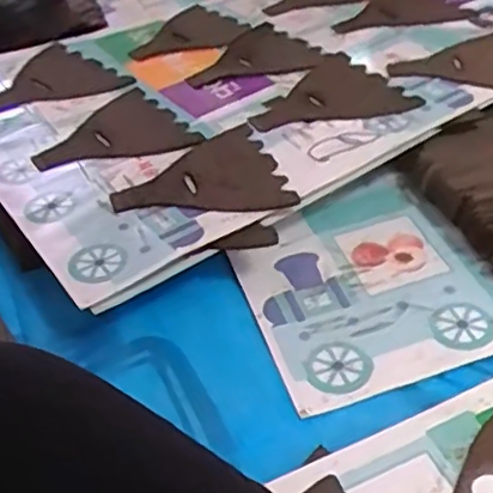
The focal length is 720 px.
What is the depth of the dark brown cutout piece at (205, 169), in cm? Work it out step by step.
Endpoints: (109, 197), (298, 195)
Actual span ≈ 14.4 cm
Span in pixels = √((298 - 109)² + (197 - 195)²) = 189 px
Distance from the camera = focal length · actual span / span in pixels = 720 · 14.4 / 189 = 54.9 cm
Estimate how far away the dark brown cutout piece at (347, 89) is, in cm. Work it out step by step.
Endpoints: (248, 120), (420, 97)
Actual span ≈ 15.1 cm
Span in pixels = √((420 - 248)² + (120 - 97)²) = 174 px
Distance from the camera = focal length · actual span / span in pixels = 720 · 15.1 / 174 = 62.5 cm
